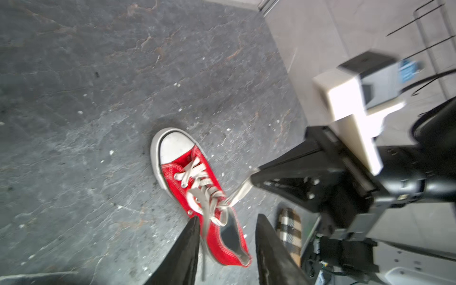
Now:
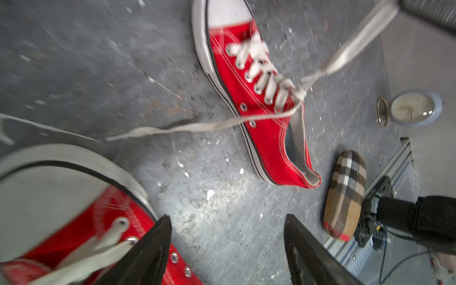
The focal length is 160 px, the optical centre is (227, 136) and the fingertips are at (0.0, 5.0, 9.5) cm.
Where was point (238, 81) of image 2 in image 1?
[183, 196]
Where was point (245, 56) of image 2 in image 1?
[187, 179]
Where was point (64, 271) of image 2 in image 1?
out of view
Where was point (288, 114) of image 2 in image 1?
[218, 218]
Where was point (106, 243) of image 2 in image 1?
out of view
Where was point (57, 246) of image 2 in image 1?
out of view
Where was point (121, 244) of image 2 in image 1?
out of view
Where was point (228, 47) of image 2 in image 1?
[175, 175]
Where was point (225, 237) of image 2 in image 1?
out of view
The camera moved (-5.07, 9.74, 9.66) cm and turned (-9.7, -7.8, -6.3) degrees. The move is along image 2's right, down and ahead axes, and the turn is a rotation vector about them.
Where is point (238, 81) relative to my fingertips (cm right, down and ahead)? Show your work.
Same point in image 1: (183, 196)
Lens distortion: small, but non-square pixels can throw off triangulation
Depth by eye ~ 17.0 cm
Right of the camera ~ 1.2 cm
Down from the camera ~ -5.5 cm
Offset = (right, down, depth) - fingertips = (1.2, -5.5, 17.0) - (0.0, 5.0, 9.5) = (1.2, -10.5, 7.5) cm
Between the fingers? no
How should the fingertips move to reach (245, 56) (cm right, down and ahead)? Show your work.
Same point in image 1: (187, 179)
Lens distortion: small, but non-square pixels can throw off triangulation
Depth by eye ~ 16.7 cm
Right of the camera ~ 1.8 cm
Down from the camera ~ -7.8 cm
Offset = (right, down, depth) - fingertips = (1.8, -7.8, 16.7) - (0.0, 5.0, 9.5) = (1.8, -12.8, 7.2) cm
Between the fingers? no
